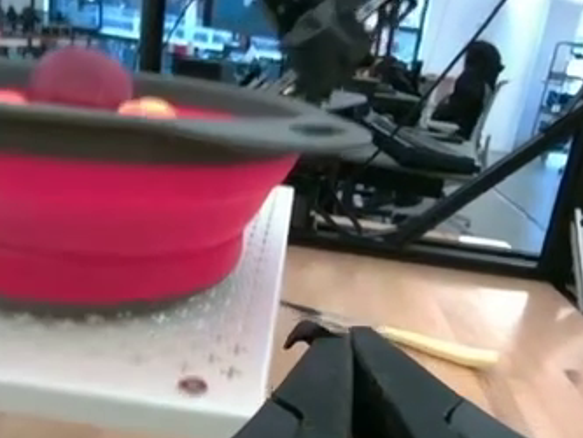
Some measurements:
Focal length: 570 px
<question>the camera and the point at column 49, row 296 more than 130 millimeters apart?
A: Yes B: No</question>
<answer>A</answer>
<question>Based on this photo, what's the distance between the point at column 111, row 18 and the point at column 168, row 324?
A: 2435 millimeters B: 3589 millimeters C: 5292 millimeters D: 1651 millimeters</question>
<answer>C</answer>
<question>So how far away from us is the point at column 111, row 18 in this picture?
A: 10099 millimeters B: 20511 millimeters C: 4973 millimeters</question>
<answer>C</answer>
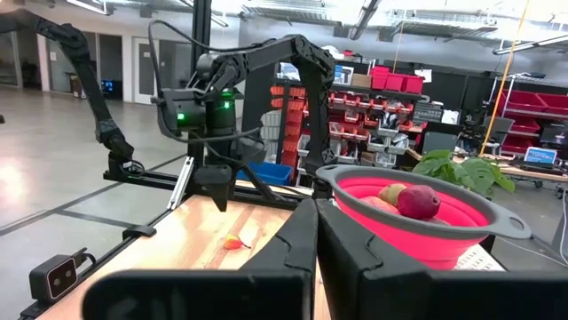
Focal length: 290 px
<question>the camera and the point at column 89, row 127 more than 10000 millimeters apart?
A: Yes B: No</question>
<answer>B</answer>
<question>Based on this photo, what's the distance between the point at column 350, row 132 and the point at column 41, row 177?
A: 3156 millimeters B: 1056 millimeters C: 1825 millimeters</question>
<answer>A</answer>
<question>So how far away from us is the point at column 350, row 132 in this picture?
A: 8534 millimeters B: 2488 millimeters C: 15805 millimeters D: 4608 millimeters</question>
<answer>B</answer>
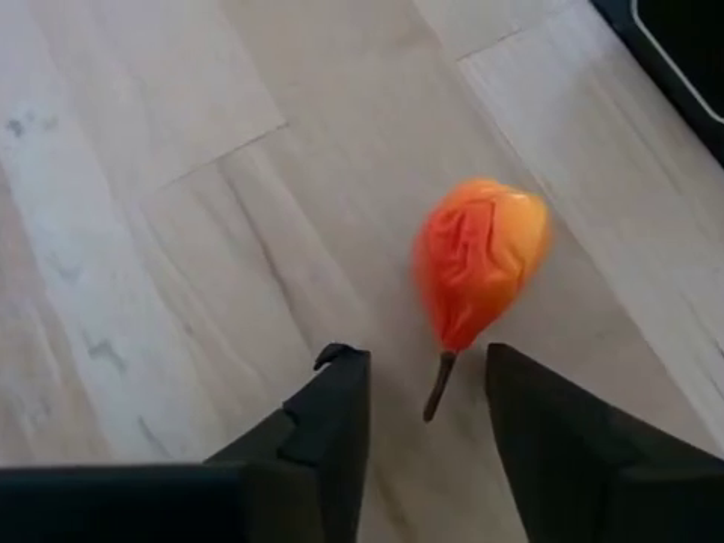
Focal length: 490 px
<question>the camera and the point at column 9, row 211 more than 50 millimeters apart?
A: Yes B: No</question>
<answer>A</answer>
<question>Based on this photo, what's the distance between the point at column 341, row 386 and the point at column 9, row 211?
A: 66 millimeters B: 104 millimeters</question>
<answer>B</answer>
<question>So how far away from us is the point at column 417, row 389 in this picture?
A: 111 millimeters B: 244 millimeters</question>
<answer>A</answer>
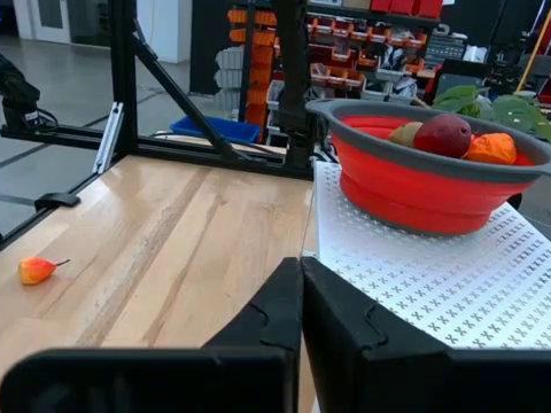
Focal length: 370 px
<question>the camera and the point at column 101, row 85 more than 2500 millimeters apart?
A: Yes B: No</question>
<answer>A</answer>
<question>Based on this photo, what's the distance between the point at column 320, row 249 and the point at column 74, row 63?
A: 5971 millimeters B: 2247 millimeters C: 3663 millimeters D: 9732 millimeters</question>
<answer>A</answer>
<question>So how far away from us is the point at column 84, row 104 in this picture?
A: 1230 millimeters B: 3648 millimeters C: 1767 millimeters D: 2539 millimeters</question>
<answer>B</answer>
